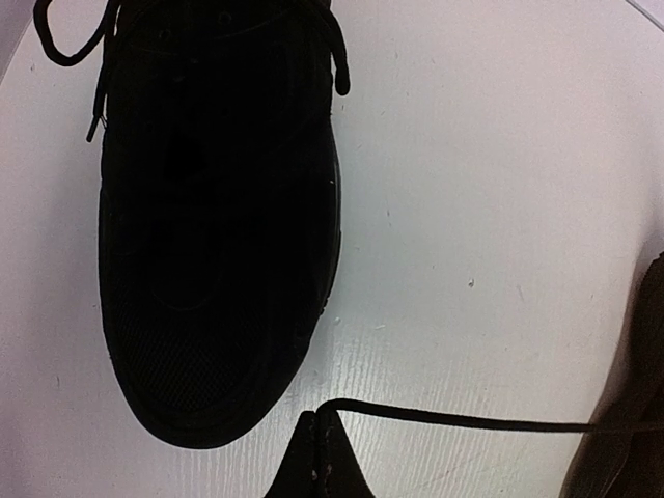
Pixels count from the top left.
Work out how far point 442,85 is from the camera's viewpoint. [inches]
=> 7.9 in
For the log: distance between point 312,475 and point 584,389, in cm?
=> 24.0 cm
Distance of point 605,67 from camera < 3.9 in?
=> No
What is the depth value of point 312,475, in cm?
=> 6.4 cm
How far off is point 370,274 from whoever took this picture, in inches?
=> 7.2 in
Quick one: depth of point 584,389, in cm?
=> 19.4 cm
